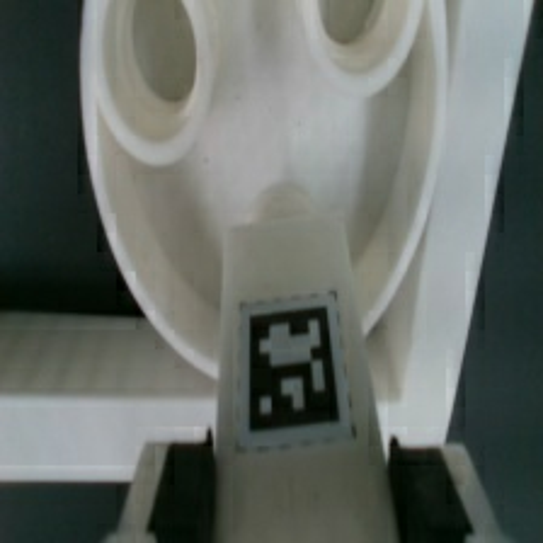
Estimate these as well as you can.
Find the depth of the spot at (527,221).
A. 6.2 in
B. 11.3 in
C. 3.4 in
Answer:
A.
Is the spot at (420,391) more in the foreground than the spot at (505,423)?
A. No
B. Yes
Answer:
B.
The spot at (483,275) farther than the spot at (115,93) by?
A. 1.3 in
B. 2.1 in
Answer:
B.
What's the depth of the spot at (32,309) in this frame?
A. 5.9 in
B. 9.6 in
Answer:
A.
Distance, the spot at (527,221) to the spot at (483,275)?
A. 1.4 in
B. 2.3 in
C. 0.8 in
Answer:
C.
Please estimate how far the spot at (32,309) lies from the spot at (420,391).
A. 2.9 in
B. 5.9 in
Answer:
B.
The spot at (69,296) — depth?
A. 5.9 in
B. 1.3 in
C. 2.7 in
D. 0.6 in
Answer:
A.
